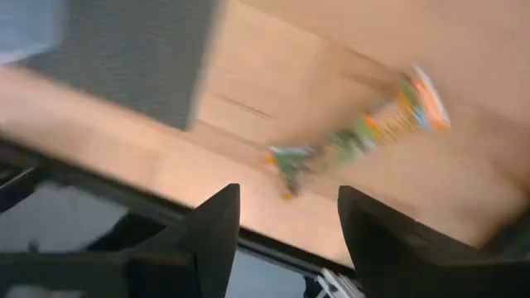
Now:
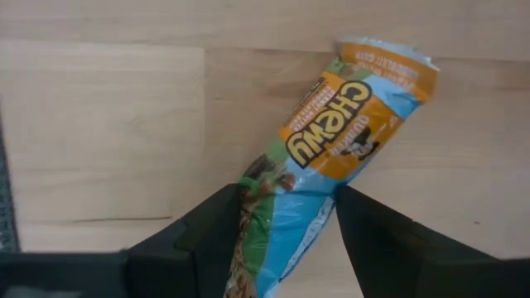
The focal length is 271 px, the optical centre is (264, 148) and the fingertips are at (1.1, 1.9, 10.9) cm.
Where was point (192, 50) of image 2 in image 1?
[315, 37]
